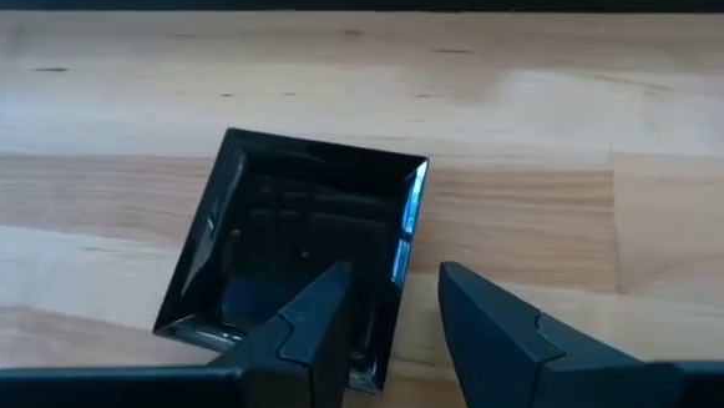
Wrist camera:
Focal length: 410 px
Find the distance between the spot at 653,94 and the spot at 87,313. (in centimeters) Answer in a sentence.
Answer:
It comes to 19.6 cm.
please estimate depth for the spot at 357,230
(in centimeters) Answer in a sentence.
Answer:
The camera is 12.0 cm from the spot at 357,230.
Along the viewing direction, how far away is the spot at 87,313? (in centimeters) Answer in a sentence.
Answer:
It's about 13.0 cm away.
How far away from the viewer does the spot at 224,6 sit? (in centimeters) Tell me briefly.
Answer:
About 16.7 cm from the camera.
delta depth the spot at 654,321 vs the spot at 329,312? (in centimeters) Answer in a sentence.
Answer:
The spot at 654,321 sits 3.3 cm further back.
